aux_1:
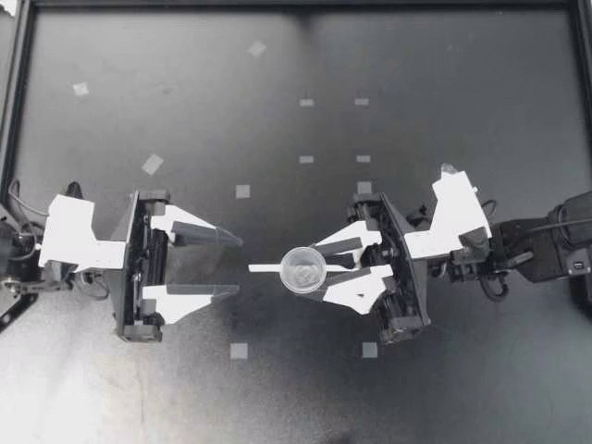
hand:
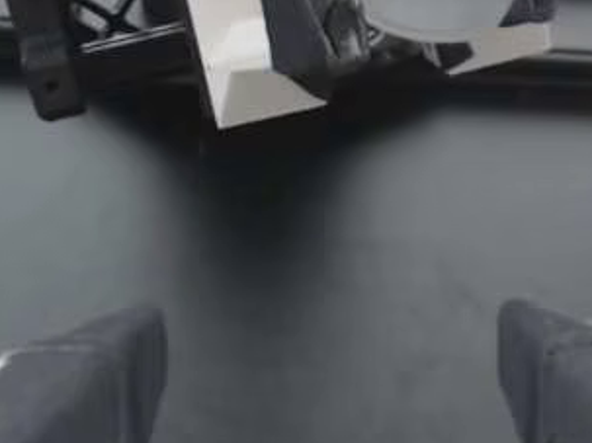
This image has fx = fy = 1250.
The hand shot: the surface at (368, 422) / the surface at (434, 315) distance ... 69 millimeters
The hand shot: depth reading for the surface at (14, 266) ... 490 millimeters
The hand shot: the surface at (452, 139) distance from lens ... 589 millimeters
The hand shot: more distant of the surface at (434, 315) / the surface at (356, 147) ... The surface at (356, 147)
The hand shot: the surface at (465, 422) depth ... 418 millimeters
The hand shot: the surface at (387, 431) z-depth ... 413 millimeters
